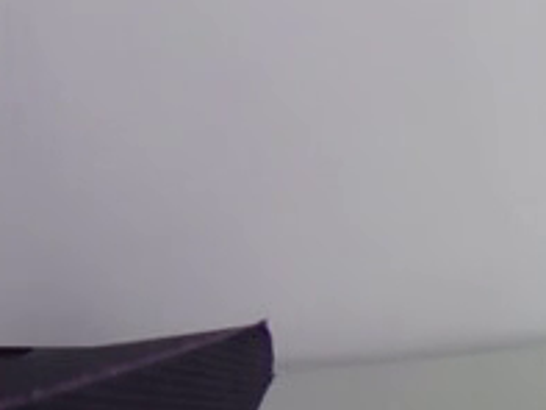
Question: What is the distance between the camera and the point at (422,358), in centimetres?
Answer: About 78 centimetres.

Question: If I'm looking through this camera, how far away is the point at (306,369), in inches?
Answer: About 32 inches.

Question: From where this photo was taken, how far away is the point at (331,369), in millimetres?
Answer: About 802 millimetres.

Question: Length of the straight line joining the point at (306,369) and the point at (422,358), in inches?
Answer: About 6 inches.

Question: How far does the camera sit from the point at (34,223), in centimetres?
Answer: About 93 centimetres.

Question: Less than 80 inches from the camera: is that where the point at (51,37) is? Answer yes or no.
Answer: Yes.

